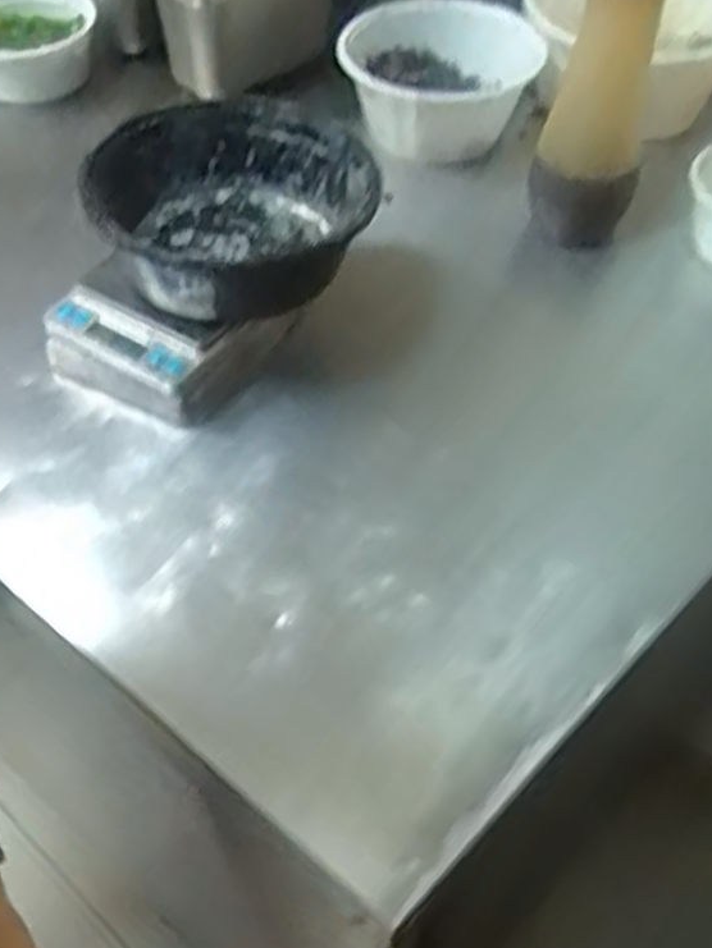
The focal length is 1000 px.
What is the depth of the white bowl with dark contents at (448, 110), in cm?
75.4
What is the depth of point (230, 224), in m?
0.564
